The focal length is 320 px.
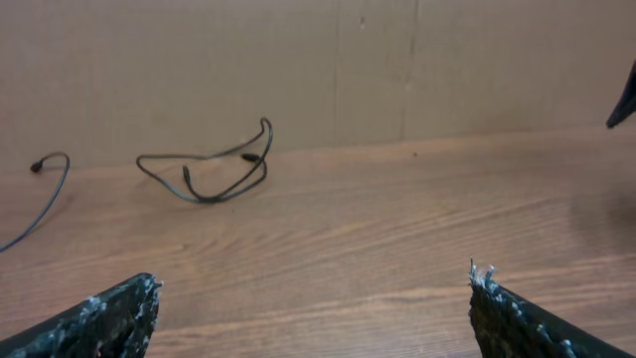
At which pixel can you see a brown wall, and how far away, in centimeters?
(398,69), 60.6 centimeters

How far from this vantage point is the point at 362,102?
24.54 inches

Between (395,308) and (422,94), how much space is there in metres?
0.459

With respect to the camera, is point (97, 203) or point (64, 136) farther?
point (64, 136)

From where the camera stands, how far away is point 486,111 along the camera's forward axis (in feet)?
2.245

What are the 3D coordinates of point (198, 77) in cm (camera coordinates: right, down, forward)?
(-20.5, -17.4, 54.6)

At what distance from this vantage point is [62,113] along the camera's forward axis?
1.748 ft

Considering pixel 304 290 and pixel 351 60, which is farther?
pixel 351 60

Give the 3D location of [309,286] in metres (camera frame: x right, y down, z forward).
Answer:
(-0.010, 0.112, 0.338)

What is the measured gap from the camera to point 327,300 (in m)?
0.321

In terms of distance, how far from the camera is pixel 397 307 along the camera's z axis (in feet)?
1.027

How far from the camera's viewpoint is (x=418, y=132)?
677 mm

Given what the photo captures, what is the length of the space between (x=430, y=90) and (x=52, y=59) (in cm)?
65.1

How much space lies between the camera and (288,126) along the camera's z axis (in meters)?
0.617

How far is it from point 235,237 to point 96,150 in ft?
1.163

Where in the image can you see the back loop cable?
[208, 199]

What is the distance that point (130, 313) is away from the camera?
8.2cm

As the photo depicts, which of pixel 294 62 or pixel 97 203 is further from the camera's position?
pixel 294 62

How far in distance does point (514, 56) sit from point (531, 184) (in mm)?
287
